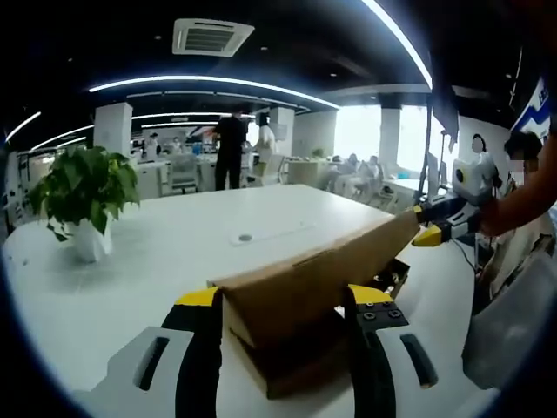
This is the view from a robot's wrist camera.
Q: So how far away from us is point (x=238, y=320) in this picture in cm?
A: 8.4 centimetres
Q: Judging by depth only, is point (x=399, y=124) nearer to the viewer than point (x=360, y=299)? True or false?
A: false
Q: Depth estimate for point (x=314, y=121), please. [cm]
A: 588.2 centimetres
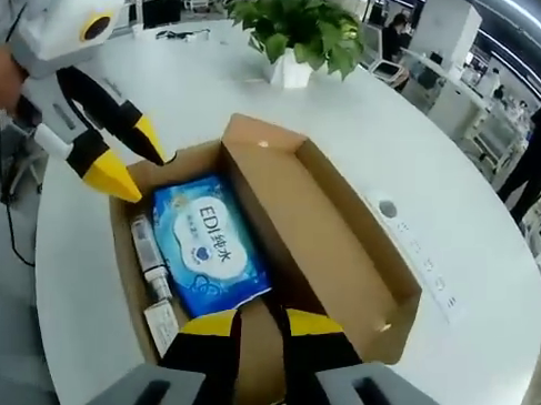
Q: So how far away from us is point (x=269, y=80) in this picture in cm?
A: 61.8 centimetres
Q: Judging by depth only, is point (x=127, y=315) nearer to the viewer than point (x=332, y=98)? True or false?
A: true
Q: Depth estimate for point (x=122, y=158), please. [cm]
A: 37.0 centimetres
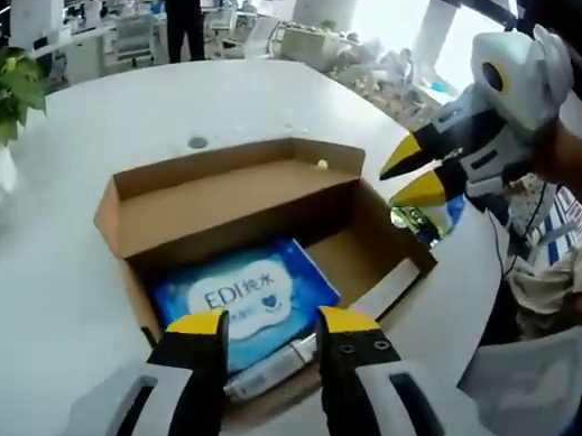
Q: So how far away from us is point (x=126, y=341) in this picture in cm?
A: 18.1 centimetres
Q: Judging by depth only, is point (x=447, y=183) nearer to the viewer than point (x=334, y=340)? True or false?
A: false
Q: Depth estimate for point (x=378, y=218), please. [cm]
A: 29.8 centimetres
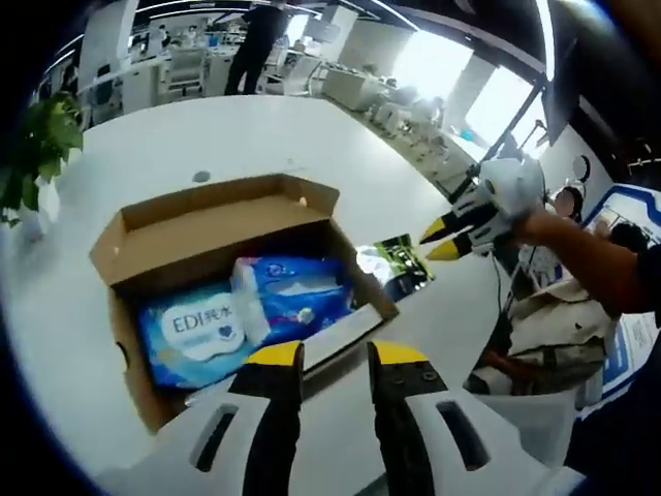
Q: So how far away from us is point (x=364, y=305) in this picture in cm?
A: 27.1 centimetres
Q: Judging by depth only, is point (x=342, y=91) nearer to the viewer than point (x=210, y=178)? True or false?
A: false
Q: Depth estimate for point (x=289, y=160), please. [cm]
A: 49.7 centimetres
